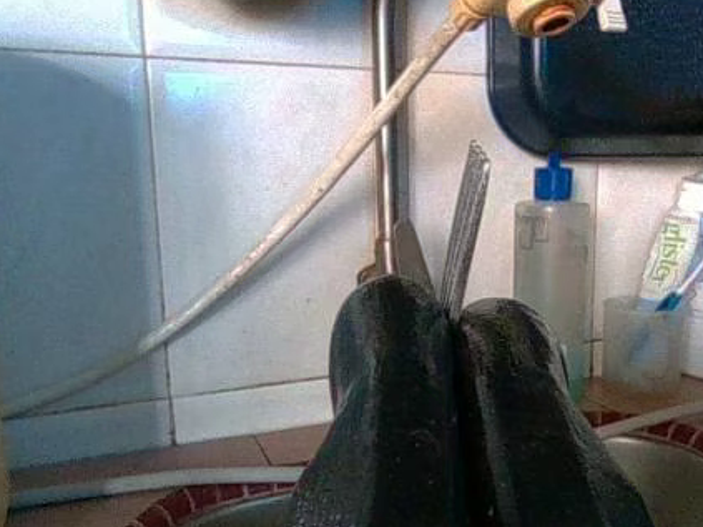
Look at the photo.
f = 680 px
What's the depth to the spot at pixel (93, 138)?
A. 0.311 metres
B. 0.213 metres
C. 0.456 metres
C
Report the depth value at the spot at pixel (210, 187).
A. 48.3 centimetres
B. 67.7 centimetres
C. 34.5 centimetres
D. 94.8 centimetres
A
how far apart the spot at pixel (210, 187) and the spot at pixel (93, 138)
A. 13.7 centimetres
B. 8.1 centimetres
B
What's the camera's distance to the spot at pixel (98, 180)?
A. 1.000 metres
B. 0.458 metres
B
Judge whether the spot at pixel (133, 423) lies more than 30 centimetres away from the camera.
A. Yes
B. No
A
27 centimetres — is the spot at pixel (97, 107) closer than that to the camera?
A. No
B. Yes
A
